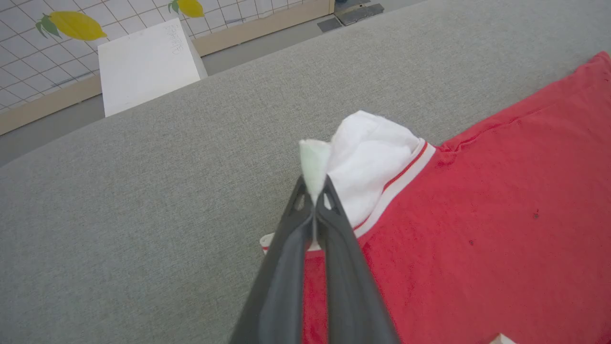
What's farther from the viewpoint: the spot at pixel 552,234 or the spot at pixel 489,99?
the spot at pixel 489,99
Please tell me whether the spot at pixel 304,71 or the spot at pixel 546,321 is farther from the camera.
the spot at pixel 304,71
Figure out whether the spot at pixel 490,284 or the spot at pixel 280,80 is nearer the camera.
the spot at pixel 490,284
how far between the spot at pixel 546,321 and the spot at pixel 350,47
roughly 301 mm
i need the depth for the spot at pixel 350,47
roughly 267 mm
